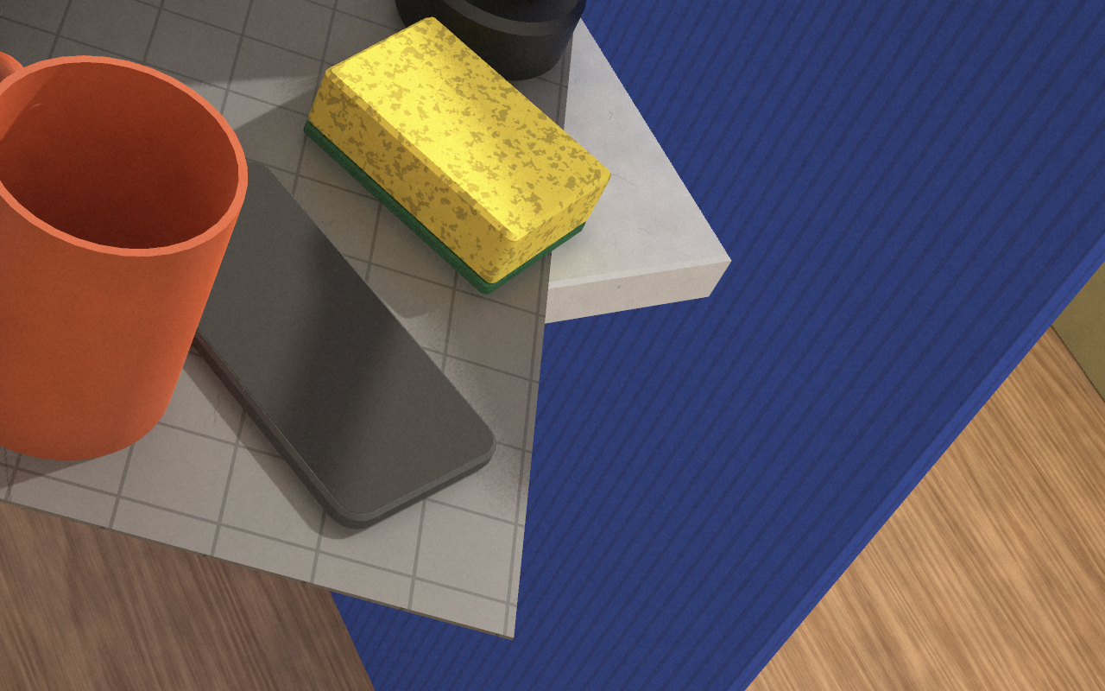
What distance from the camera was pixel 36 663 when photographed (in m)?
1.661

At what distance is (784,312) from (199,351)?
0.553 m

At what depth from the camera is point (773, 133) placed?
1211 mm

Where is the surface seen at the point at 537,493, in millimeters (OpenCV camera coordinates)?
(-11, 107, 1492)

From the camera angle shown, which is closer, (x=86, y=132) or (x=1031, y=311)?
(x=86, y=132)

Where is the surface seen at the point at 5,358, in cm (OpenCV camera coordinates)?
(-17.4, 0.4, 65.9)

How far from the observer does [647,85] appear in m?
1.309

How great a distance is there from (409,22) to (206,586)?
968 millimetres

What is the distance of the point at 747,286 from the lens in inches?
49.34

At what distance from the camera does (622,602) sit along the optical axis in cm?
141.8

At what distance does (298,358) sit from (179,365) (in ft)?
0.202

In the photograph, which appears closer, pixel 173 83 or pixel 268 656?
pixel 173 83

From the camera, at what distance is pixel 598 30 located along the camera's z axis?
4.412 ft

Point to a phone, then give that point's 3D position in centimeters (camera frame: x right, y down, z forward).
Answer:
(331, 367), at (-8.0, 0.8, 75.2)

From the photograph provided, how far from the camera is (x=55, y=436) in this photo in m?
0.684

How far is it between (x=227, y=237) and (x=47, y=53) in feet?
0.662

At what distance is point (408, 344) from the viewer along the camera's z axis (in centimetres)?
77.2

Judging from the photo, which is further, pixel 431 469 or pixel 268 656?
pixel 268 656
